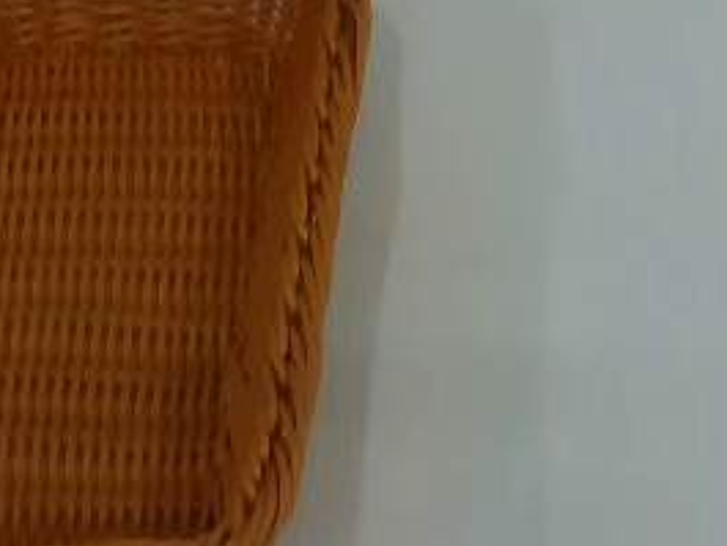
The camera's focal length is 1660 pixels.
is the spot at (245, 497) more distant from the lens than the spot at (657, 193)
=> No
quick q: the spot at (289, 270) under 20 centimetres from the cam?
=> No
Guess how far the spot at (212, 327) is from the lens.
=> Roughly 56 centimetres from the viewpoint.
I need the actual distance from the spot at (657, 193) to the spot at (651, 407), not the on-screen one.
=> I'd say 8 centimetres.
the camera and the spot at (456, 445) less than 91 centimetres apart?
=> Yes
What's the distance from my viewpoint to the spot at (385, 544)?
=> The depth is 52 centimetres.
Please tell me the depth of the spot at (651, 407) as seen from the camera.
=> I'd say 54 centimetres.
